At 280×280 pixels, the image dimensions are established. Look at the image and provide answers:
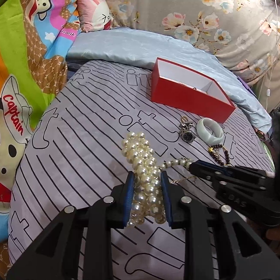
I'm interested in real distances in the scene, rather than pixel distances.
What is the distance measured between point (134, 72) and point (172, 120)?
0.224 metres

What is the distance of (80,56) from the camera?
0.374 meters

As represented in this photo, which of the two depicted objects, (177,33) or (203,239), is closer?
(203,239)

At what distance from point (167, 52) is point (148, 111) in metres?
0.508

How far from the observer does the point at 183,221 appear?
0.061 m

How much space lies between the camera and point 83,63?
399mm

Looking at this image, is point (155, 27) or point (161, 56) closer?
point (161, 56)

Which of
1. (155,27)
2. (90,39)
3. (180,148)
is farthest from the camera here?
(155,27)

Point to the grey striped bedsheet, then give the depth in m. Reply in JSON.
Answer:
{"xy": [82, 150], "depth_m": 0.186}

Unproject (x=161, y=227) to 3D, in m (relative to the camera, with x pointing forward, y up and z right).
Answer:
(0.147, -0.117, 0.027)

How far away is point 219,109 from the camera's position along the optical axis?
0.296 m

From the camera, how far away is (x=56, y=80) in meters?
0.300

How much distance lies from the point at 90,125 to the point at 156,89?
16.2 cm

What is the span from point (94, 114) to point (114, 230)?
19.4 centimetres

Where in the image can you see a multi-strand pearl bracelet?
[141,164]

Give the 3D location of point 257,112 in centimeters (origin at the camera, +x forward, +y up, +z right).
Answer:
(50.4, 15.6, 64.6)

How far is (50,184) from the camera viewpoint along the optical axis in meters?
0.143

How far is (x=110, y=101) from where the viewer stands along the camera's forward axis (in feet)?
0.882

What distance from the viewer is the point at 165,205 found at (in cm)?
7.9
